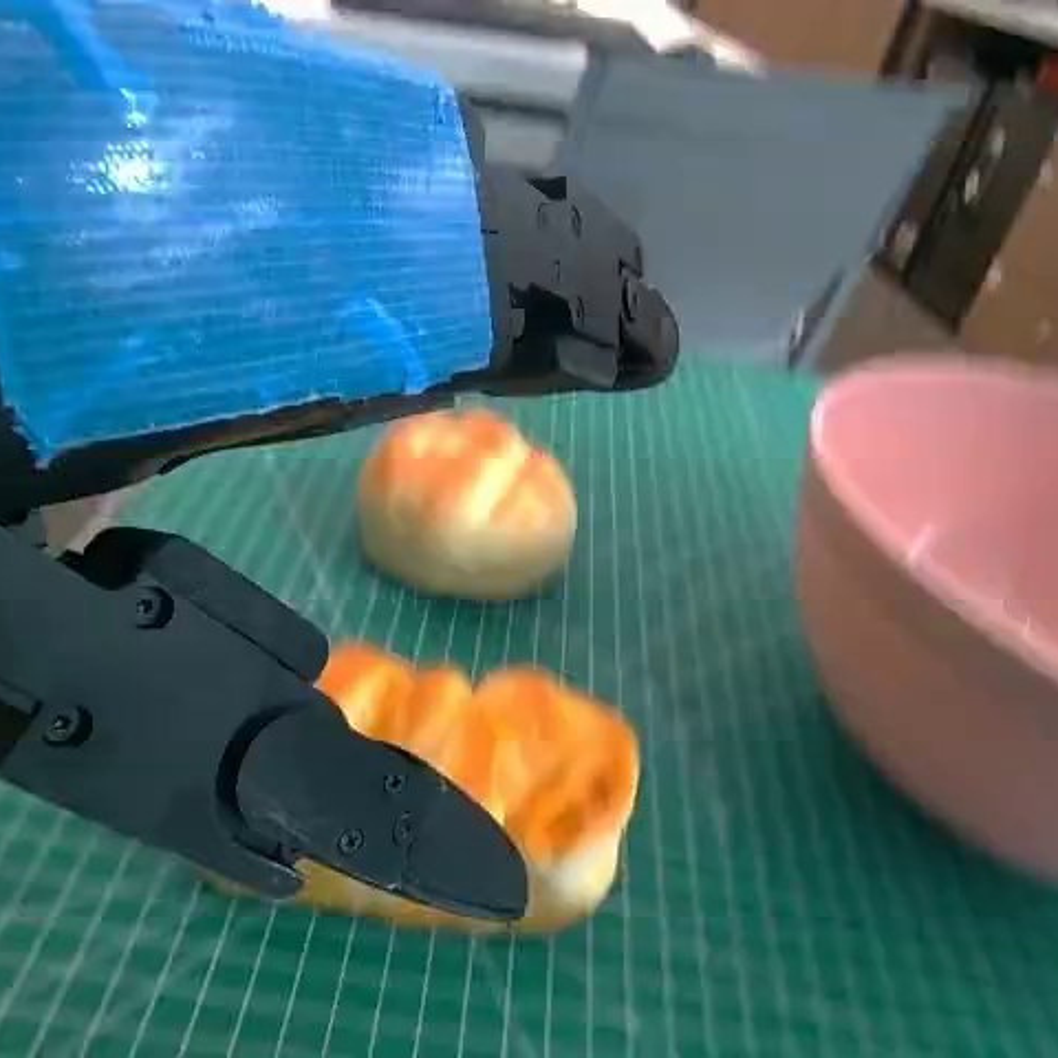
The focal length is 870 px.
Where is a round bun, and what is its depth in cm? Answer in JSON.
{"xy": [466, 508], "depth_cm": 28.2}
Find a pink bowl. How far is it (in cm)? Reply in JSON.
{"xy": [1012, 596], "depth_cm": 33.6}
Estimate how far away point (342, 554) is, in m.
0.303
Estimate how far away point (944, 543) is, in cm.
33.4
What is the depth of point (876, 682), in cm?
22.0
